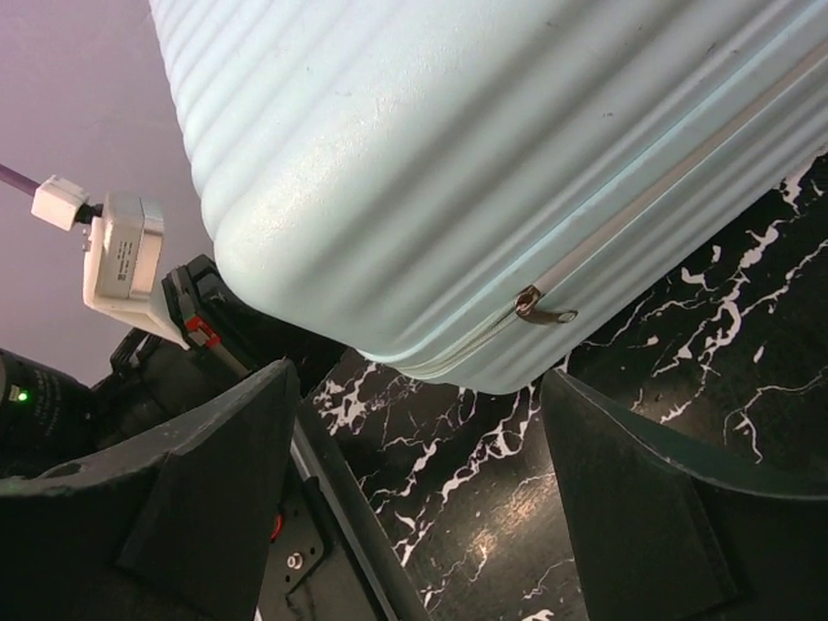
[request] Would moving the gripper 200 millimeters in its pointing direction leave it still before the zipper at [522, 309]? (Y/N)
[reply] N
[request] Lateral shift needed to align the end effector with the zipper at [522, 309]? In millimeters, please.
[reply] right 51 millimeters
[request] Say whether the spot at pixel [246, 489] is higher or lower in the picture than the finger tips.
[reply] lower
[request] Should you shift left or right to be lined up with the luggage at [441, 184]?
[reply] right
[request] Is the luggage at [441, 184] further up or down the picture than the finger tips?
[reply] up
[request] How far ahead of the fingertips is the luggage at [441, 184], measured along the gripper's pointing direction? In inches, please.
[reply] about 2.7 inches
